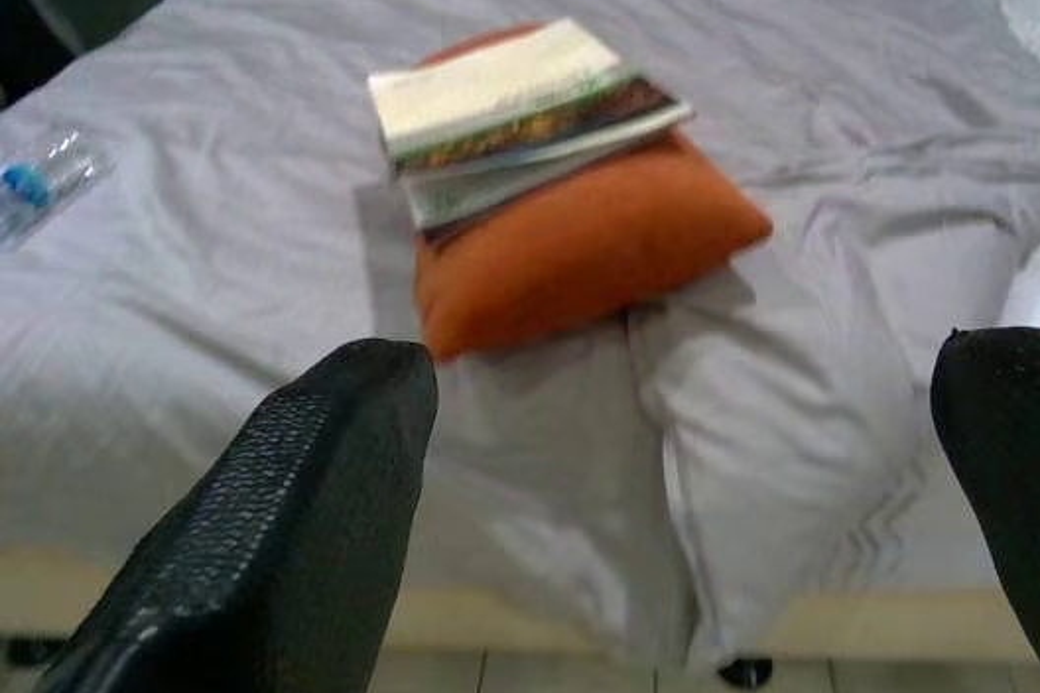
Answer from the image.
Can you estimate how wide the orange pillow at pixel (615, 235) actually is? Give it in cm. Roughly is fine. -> 9 centimetres
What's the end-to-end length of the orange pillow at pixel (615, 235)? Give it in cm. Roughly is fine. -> It's 21 centimetres long.
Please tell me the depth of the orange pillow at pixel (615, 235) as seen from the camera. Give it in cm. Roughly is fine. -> It's 50 centimetres away.
